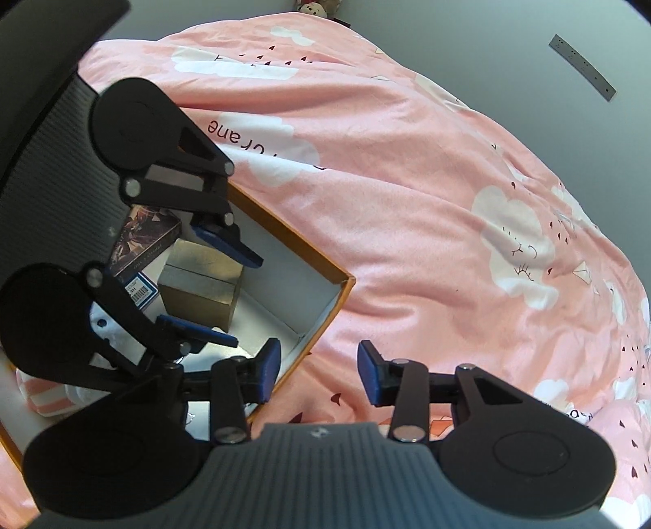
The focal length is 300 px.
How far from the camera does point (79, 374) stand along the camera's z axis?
93 millimetres

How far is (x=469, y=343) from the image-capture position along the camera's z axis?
0.31 metres

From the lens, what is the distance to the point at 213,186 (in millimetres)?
163

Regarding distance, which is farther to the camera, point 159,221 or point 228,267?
point 159,221

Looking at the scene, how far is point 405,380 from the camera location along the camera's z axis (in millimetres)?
87

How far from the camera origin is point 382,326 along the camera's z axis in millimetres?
278

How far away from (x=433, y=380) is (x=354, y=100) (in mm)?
361

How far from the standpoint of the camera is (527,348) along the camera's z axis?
13.13 inches

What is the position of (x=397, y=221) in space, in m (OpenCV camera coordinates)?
(0.080, -0.053, 0.299)

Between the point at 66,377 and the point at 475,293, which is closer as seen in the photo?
the point at 66,377

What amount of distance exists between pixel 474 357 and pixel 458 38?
1.76m

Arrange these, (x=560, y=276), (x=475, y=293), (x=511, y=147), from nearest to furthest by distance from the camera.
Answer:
(x=475, y=293), (x=560, y=276), (x=511, y=147)

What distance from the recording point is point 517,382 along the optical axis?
315 millimetres

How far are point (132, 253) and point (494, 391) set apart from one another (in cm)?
28.2

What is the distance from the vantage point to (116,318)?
110mm

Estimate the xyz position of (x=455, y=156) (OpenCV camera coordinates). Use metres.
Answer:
(0.173, -0.148, 0.338)

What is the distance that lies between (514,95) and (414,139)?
152.3cm

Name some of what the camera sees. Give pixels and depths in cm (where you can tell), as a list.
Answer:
- dark picture-printed card box [147, 240]: 25.3 cm
- barcode label [140, 293]: 24.8 cm
- pink-striped white plush [41, 391]
- small gold cardboard box [199, 285]: 20.9 cm
- orange-rimmed storage box [326, 313]
- pink quilt [407, 204]: 30.4 cm
